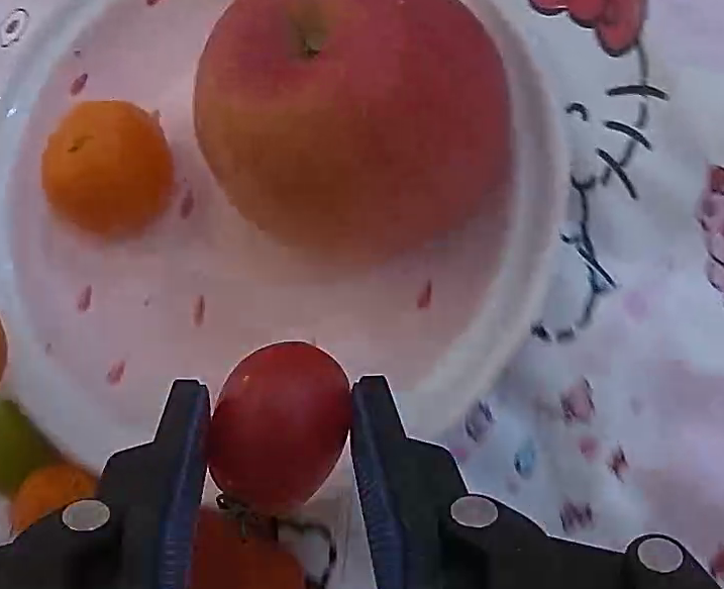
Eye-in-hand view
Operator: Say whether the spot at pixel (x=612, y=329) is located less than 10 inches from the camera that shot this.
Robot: Yes.
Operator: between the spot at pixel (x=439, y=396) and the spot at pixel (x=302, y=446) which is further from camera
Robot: The spot at pixel (x=439, y=396).
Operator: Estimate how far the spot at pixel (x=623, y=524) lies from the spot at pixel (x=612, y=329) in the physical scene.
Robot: About 2.1 inches.
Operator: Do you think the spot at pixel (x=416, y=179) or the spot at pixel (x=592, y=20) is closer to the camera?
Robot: The spot at pixel (x=416, y=179).
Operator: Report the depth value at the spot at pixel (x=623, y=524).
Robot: About 6.0 inches.
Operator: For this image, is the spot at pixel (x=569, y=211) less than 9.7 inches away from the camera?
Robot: Yes.
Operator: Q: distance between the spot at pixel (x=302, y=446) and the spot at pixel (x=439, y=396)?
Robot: About 2.1 inches.
